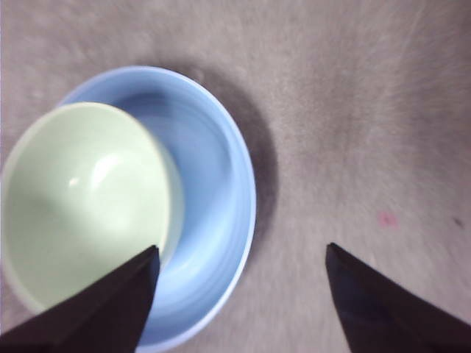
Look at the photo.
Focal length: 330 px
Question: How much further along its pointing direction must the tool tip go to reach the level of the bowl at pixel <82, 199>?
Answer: 14.3 centimeters

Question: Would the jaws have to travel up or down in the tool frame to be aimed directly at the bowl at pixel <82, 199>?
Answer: Down

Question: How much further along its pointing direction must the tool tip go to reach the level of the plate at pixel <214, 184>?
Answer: 11.7 centimeters

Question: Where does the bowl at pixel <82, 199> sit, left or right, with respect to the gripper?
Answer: Left

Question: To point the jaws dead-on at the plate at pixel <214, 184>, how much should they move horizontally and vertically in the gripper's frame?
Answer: Left: 2.0 centimeters / down: 2.1 centimeters

